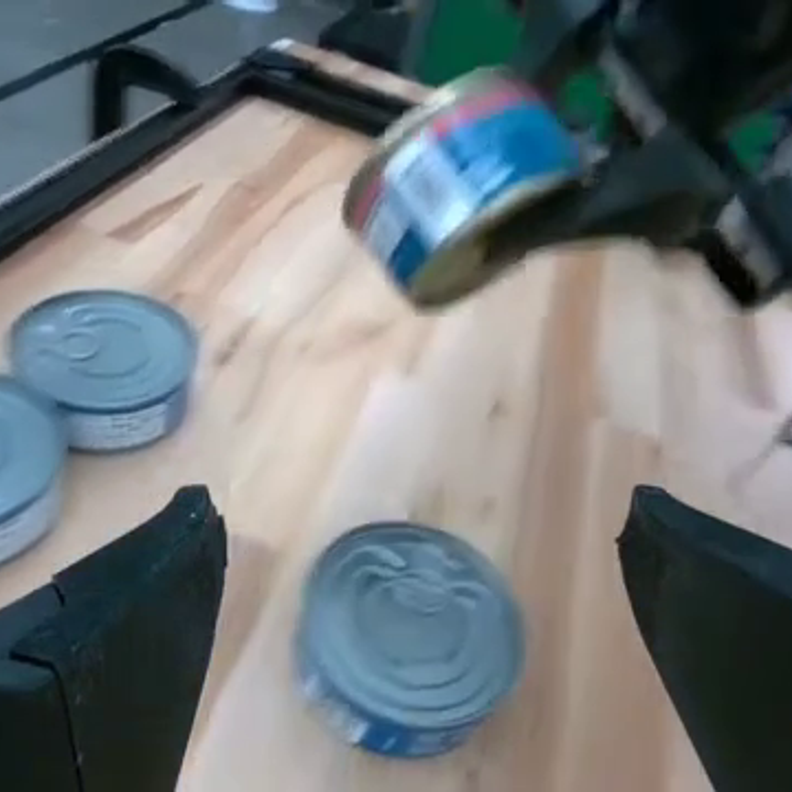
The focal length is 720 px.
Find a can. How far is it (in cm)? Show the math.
Location: (410, 650)
Edge pixels: (299, 619), (519, 663)
Size in pixels = √((519 − 299)² + (663 − 619)²) = 224 px
Real size ≈ 8.7 cm
Distance from the camera = focal length × real size / size in pixels = 720 × 8.7 / 224 = 28.0 cm
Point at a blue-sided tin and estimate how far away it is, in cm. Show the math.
Location: (102, 344)
Edge pixels: (14, 370), (192, 370)
Size in pixels = 192 − 14 = 178 px
Real size ≈ 8.1 cm
Distance from the camera = focal length × real size / size in pixels = 720 × 8.1 / 178 = 32.8 cm
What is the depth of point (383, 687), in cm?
25.4
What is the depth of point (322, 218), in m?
0.553
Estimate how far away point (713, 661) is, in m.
0.082
